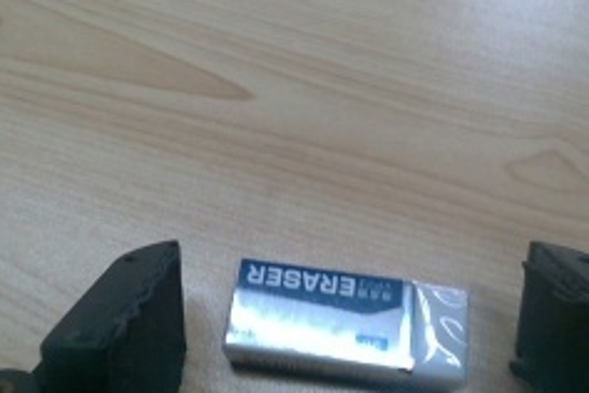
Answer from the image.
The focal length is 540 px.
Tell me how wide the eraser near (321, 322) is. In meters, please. 0.018 meters
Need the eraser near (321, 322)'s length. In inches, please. 1.7 inches
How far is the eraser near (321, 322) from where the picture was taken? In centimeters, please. 9.7 centimeters
